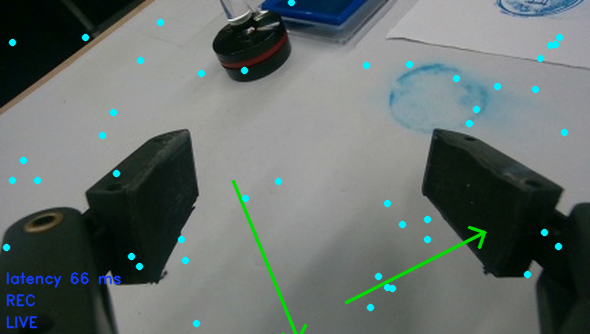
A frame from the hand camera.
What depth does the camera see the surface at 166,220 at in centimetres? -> 8.2 centimeters
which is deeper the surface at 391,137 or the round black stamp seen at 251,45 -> the round black stamp seen at 251,45
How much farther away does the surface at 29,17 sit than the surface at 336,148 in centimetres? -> 108.6 centimeters
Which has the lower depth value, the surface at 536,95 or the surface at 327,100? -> the surface at 536,95
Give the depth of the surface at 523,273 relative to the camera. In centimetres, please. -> 7.3 centimeters
